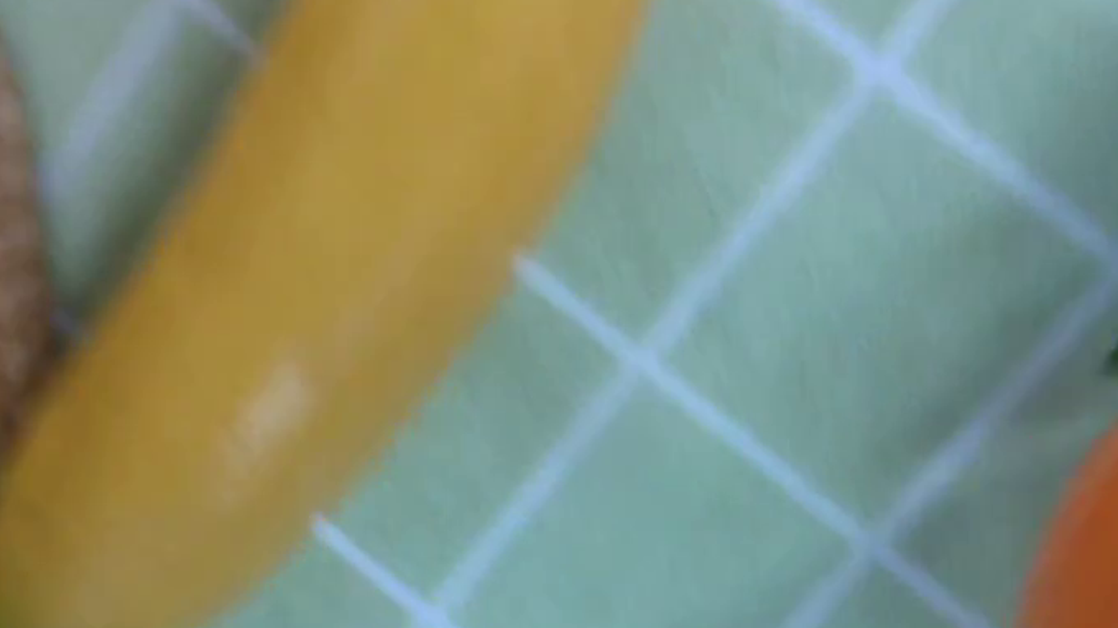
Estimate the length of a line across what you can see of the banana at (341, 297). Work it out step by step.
True span ~ 3.4 cm
Opposite edges: (176, 200), (447, 359)
Apparent span = sqrt((447 - 176)**2 + (359 - 200)**2) = 314 px
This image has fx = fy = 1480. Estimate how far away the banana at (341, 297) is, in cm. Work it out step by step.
Depth = focal length * true span / apparent span = 1480 * 3.4 / 314 = 16.0 cm
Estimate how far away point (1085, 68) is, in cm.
17.5
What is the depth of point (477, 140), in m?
0.159
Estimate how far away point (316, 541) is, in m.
0.200
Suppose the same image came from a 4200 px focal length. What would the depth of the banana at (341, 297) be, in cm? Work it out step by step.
Depth = focal length * true span / apparent span = 4200 * 3.4 / 314 = 45.5 cm
